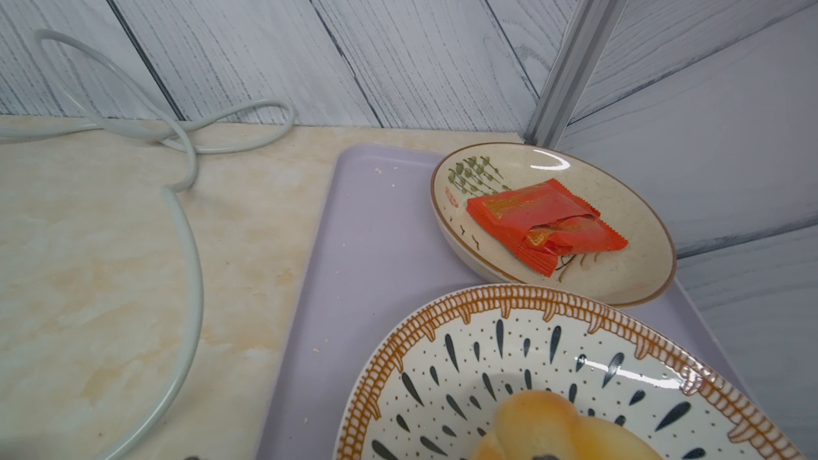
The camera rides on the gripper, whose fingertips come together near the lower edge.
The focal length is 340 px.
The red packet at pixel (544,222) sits 8.3 inches from the gripper's fingertips.
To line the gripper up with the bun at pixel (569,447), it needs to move 3.0 inches to the right.
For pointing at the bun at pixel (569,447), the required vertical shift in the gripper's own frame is down.
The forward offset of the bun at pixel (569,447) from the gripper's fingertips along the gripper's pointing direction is 0.9 inches.
